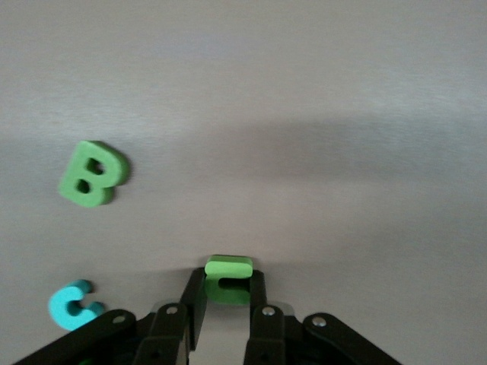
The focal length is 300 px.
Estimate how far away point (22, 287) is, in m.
0.160
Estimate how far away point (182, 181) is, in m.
0.151
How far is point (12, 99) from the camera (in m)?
0.146
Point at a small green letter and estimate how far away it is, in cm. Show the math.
Location: (99, 167)
Edges: (80, 204), (109, 147)
Span in pixels = √((109 - 80)² + (204 - 147)²) = 64 px
Actual span ≈ 3.2 cm
Depth = focal length × actual span / span in pixels = 300 × 3.2 / 64 = 15.0 cm
